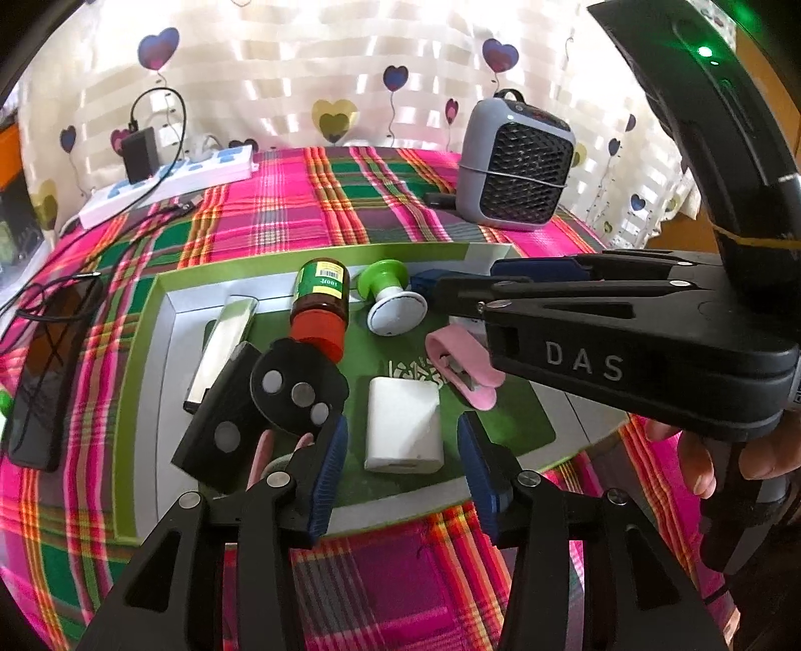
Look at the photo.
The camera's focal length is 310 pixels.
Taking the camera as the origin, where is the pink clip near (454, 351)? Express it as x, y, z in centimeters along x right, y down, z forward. (2.7, 0.5, 15.1)
